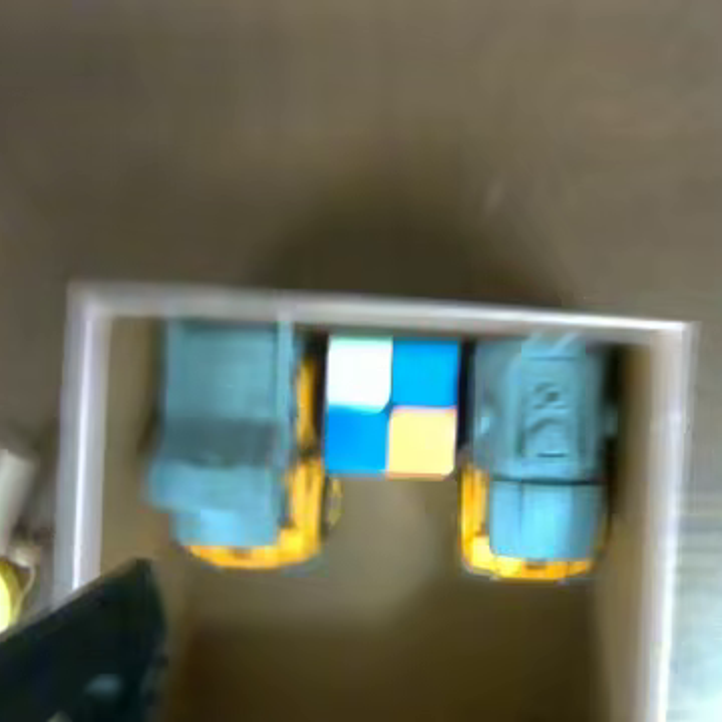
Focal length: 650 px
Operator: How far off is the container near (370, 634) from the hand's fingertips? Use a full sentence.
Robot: From the fingertips, the distance to the container near (370, 634) comes to 23.4 cm.
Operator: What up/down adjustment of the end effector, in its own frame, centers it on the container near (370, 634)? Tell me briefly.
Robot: It's 17.4 cm down.
